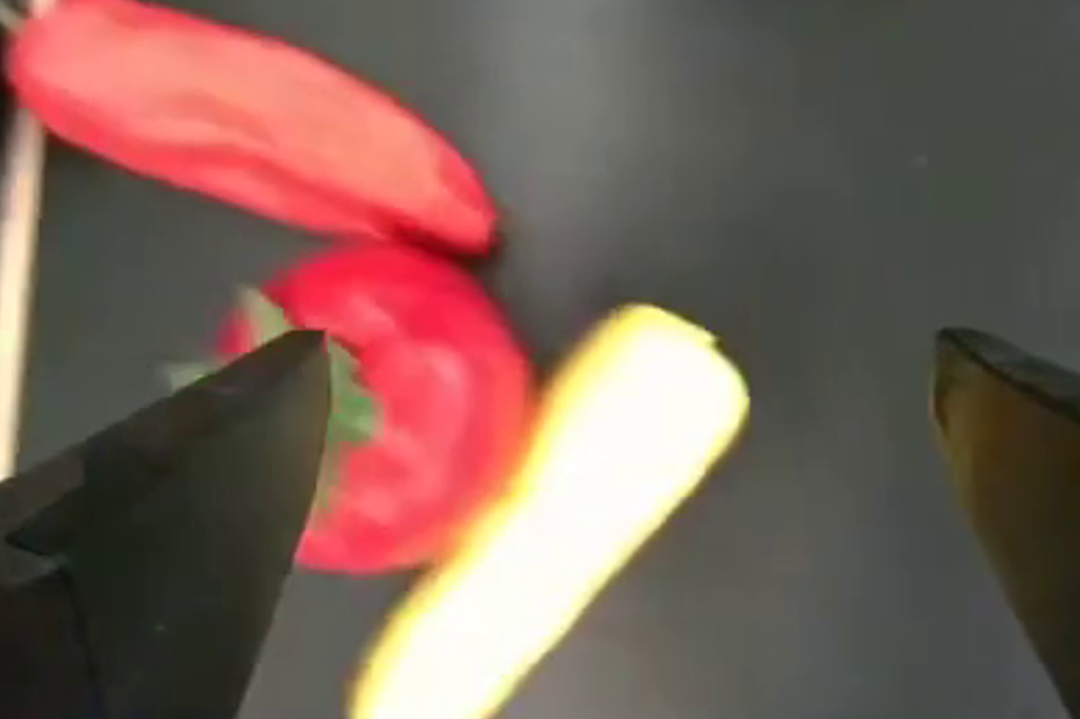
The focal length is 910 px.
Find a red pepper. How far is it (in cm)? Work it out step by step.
Pixel: (187, 95)
Endpoints: (16, 40), (493, 205)
Apparent span = √((493 − 16)² + (205 − 40)²) = 505 px
Actual span ≈ 11.9 cm
Depth = focal length × actual span ÷ apparent span = 910 × 11.9 ÷ 505 = 21.4 cm
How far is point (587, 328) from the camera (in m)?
0.236
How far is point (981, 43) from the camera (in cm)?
24.0
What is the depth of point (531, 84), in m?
0.242
